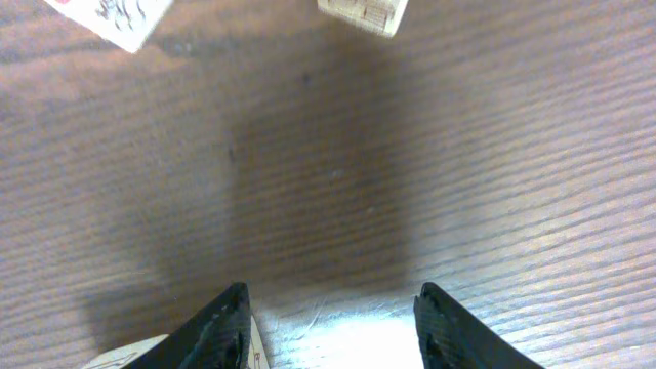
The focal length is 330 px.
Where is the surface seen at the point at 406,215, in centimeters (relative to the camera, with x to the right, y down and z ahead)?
(2.7, 1.1, 11.8)

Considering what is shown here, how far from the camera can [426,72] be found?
117mm

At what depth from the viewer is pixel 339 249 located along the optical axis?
0.12 m

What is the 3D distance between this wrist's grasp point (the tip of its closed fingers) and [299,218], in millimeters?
34

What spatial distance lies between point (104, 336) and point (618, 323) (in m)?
0.19

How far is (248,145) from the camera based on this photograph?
120mm

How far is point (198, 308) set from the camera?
121mm

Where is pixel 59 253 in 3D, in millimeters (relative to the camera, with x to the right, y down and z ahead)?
(-101, 26, 123)

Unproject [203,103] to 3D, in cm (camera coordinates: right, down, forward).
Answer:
(-4.6, -3.0, 12.0)

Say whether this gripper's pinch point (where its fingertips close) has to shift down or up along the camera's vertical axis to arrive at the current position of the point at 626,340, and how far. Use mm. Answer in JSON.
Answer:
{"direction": "down", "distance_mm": 21}

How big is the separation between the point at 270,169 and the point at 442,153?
61mm

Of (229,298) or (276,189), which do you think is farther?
(276,189)

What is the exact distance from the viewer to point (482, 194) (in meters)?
0.12

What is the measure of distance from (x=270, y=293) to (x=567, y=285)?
0.11 meters

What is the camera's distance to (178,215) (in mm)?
121

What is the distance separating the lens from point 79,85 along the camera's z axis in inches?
4.78

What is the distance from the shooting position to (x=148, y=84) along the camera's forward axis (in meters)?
0.12

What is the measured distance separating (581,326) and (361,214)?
0.09 metres

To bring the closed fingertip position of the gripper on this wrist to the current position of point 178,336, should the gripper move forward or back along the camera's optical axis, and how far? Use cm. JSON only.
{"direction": "back", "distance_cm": 2.8}

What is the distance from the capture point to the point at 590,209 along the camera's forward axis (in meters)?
0.12

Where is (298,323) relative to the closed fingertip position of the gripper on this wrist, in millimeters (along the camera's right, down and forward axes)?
(-11, 16, 25)

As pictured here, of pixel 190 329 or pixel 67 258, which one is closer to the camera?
pixel 190 329

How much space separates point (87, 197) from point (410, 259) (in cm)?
12.0

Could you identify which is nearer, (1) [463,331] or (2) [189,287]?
(1) [463,331]
